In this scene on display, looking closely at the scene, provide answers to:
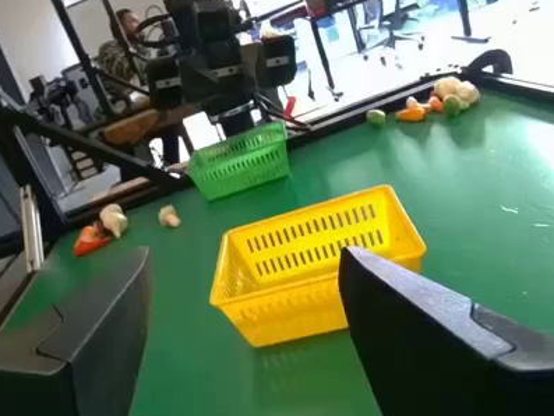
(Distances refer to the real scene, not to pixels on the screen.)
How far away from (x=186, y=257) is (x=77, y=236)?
12.65 inches

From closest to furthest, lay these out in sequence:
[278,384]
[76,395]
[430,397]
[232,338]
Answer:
1. [76,395]
2. [430,397]
3. [278,384]
4. [232,338]

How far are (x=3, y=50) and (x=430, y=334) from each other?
4.14m

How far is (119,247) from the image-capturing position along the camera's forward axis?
0.64 m

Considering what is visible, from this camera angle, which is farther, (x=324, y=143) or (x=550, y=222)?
(x=324, y=143)

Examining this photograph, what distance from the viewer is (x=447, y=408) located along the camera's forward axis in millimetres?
74

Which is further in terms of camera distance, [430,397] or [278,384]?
[278,384]

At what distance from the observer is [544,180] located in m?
0.44

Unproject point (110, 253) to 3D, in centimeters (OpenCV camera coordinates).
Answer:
(-23.9, 6.6, 63.0)

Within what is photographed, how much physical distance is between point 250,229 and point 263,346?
0.363ft

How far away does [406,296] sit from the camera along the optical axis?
0.08 meters

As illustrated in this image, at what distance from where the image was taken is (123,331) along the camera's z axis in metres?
0.08

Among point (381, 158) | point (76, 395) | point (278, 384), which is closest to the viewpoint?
point (76, 395)

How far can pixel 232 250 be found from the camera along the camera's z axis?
1.356 ft

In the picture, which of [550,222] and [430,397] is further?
[550,222]

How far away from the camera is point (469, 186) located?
1.554ft

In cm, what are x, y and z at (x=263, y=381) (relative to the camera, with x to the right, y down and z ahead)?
(-1.1, 12.2, 32.2)

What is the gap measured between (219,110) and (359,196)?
35.3 cm

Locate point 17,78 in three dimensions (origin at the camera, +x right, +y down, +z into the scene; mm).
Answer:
(-2110, -1053, 3418)

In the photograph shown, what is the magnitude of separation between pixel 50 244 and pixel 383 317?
31.15 inches

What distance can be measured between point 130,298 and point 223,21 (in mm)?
537

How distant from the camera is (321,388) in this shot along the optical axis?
11.90 inches

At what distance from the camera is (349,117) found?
2.557 ft
